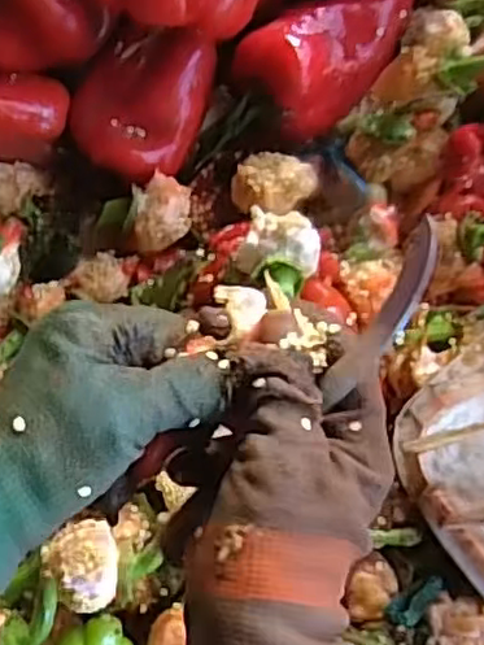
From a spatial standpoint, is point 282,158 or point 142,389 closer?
point 142,389

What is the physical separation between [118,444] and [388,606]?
209 mm

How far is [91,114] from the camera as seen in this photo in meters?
0.461

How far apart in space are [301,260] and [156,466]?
0.525ft

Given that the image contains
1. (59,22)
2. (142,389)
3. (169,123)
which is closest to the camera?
(142,389)

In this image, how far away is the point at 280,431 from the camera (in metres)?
0.285

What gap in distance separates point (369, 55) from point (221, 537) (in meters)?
0.301

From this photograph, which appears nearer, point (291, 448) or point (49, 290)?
point (291, 448)

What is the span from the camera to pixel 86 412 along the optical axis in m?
0.266

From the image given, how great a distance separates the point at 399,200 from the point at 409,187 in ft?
0.033

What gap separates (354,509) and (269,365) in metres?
0.058

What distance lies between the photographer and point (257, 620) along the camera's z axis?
26.7 centimetres

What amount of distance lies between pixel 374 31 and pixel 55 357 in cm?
28.7

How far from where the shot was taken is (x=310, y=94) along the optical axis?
0.456 m

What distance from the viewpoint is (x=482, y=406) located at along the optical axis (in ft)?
1.274

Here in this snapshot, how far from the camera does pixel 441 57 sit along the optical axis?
464 mm

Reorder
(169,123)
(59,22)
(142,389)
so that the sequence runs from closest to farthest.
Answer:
(142,389), (59,22), (169,123)

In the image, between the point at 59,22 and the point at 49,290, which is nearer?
the point at 59,22

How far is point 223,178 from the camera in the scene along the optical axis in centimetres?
48.9

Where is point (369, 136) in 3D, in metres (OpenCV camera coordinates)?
(0.069, -0.104, 0.469)

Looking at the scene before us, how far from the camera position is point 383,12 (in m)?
0.461

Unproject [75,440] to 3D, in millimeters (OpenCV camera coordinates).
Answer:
(-56, 40, 264)

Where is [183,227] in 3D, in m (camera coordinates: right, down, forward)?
(-0.035, -0.055, 0.472)
